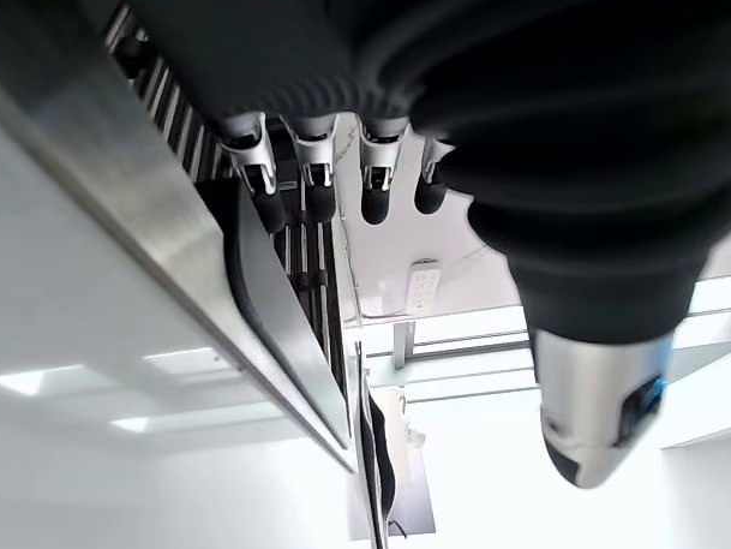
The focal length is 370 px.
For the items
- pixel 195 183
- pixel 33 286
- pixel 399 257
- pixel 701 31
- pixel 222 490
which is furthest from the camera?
pixel 399 257

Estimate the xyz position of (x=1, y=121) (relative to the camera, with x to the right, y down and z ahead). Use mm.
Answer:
(-44, -18, 47)

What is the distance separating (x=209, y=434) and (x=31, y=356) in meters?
0.070

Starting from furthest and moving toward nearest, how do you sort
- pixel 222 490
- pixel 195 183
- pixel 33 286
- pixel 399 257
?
pixel 399 257 > pixel 222 490 > pixel 195 183 > pixel 33 286

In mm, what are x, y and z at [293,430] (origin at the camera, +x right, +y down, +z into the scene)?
(-40, 87, 205)

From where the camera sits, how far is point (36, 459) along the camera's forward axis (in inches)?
2.77

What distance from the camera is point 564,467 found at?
0.361 feet

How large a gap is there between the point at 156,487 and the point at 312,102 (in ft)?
0.353

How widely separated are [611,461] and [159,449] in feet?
0.418

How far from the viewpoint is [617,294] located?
67 mm

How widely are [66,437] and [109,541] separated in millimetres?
29

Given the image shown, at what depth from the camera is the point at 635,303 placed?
0.221 ft

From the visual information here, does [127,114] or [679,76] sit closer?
[679,76]

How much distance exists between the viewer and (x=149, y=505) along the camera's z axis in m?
0.099

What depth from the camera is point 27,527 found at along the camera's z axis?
6.5 cm

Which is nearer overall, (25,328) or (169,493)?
(25,328)

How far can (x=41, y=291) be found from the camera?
0.215 ft

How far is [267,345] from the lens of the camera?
0.388ft

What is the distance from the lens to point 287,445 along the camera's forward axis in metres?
0.198

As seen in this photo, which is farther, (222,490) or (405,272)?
(405,272)

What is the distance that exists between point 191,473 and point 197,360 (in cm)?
4.7

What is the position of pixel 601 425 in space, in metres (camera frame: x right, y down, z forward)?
(0.060, 0.038, 0.091)

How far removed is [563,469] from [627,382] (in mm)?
47
